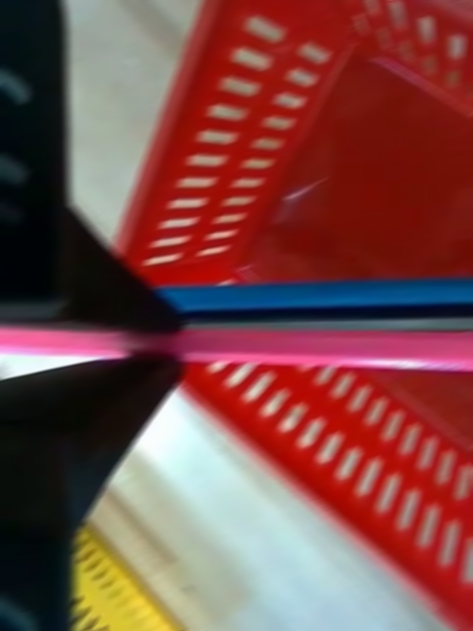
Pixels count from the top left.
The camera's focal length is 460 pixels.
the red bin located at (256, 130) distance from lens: 13.2cm
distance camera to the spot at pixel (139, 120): 17.7cm
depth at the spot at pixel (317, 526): 20.3cm
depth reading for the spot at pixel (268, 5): 10.3cm
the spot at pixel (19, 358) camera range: 27.4cm
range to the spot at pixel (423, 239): 14.0cm
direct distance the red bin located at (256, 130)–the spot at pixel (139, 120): 6.6cm
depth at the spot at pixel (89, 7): 17.1cm
